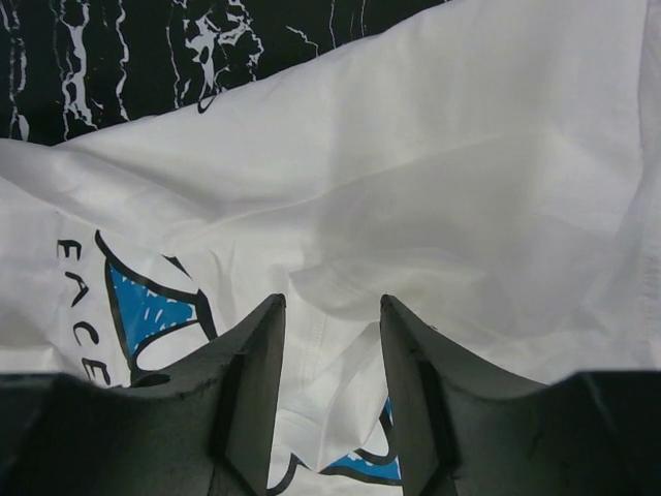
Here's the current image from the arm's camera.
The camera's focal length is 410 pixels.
Which is farther out, the point at (66,144) or the point at (644,215)? point at (66,144)
So how far away from us is the point at (21,152) in this picture? (Unit: meters) Leave out the unit. 0.261
Tell me the distance from the camera to the point at (66,80). (Unit: meters) Leave out the unit. 0.269
Give an estimate of the distance between the point at (131,43) and the point at (21,152). (Unit: meters) Leave out the unit. 0.102
Is it the point at (127,357) or the point at (428,67) that's closer to the camera? point at (428,67)
